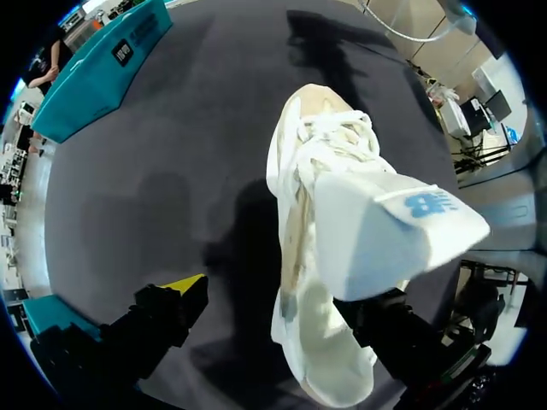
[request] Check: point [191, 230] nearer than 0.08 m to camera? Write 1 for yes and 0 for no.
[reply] 0
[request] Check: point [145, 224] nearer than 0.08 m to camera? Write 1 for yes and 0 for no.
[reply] 0
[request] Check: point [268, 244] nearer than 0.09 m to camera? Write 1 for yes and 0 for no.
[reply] 0
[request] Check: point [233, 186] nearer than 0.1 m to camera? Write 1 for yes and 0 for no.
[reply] 0
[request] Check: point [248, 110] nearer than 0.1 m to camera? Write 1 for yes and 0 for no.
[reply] 0
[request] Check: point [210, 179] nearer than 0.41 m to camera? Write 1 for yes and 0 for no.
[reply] 1
